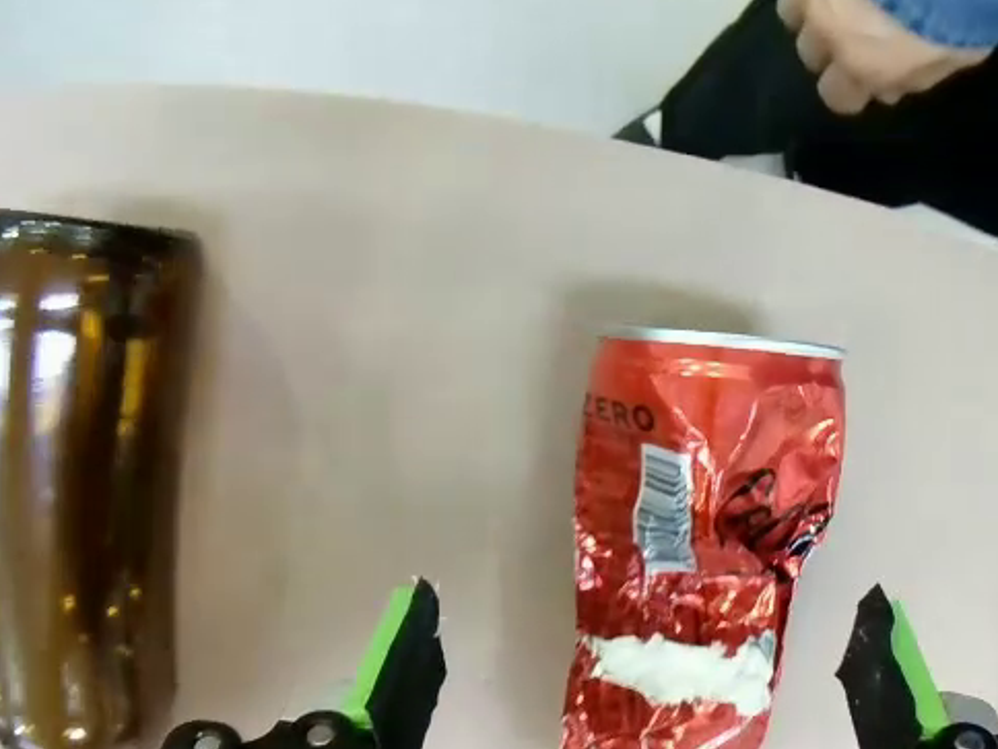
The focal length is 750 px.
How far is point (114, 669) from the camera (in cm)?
13.4
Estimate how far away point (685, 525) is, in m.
0.137
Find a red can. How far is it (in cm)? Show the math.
Pixel: (700, 584)
Opposite edges: (576, 588), (788, 611)
Size in pixels = √((788 - 576)² + (611 - 588)²) = 213 px
Real size ≈ 4.4 cm
Distance = focal length × real size / size in pixels = 750 × 4.4 / 213 = 15.5 cm
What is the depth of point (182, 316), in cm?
14.0
